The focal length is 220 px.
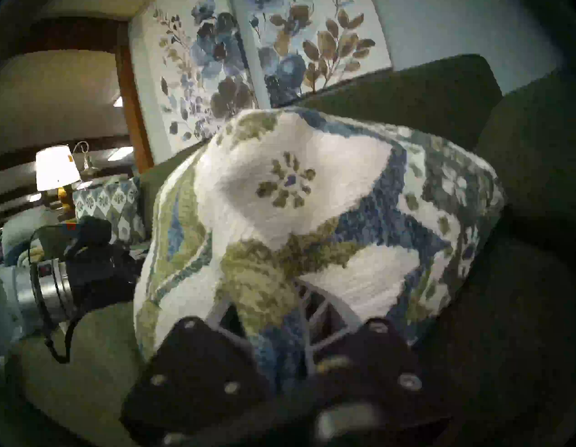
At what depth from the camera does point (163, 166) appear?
1142 millimetres

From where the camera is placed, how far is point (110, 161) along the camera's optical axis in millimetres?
5452

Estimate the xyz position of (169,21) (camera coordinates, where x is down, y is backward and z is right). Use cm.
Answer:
(-138.9, -120.3, -81.1)

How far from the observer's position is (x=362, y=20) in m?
0.805

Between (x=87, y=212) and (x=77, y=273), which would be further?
(x=87, y=212)

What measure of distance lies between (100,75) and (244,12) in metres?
2.341

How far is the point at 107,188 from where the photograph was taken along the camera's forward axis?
1073 mm

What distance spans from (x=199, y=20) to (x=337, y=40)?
905mm

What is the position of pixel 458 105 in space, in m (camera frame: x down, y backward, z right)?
(-0.311, -0.503, 0.454)

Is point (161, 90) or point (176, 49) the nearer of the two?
point (176, 49)

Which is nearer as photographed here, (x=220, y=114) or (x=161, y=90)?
(x=220, y=114)

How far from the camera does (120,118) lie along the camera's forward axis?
3.468 metres

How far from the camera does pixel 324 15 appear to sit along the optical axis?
2.807 feet

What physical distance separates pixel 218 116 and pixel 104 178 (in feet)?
22.626

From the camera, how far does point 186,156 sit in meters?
1.040

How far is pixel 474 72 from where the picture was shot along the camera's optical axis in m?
0.487

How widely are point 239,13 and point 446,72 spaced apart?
115.9 cm

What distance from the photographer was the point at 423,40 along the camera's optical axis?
2.470 feet

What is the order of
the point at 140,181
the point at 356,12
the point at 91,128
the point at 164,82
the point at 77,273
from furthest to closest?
1. the point at 91,128
2. the point at 164,82
3. the point at 140,181
4. the point at 356,12
5. the point at 77,273

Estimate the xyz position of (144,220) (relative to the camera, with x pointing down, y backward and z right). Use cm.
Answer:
(-1.5, -117.7, -81.1)

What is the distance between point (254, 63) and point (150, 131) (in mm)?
1130

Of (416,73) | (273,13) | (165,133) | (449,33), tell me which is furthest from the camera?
(165,133)

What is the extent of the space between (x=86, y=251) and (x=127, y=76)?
215.4 centimetres
